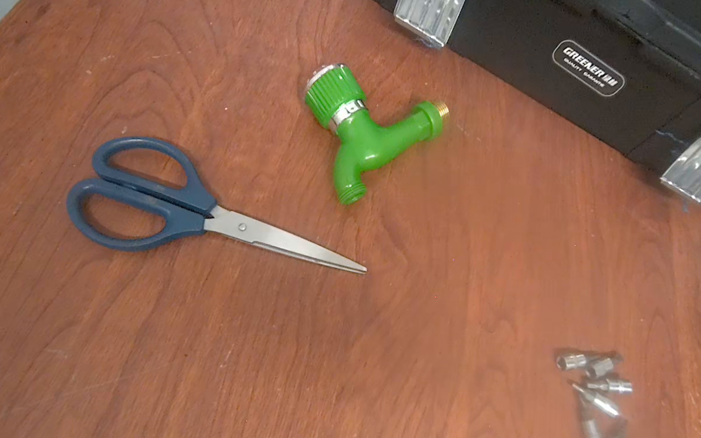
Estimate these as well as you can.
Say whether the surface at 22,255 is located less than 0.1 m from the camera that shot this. no
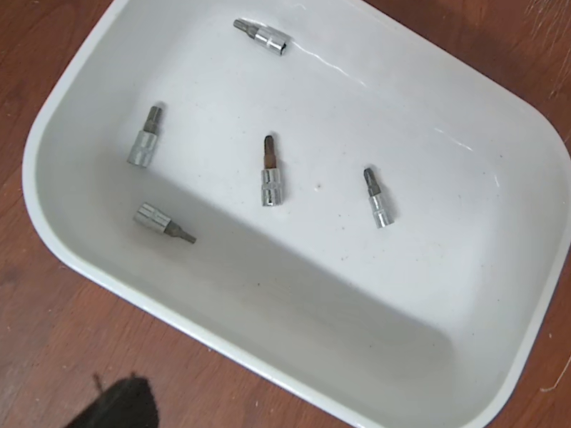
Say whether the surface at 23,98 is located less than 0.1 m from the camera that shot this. no
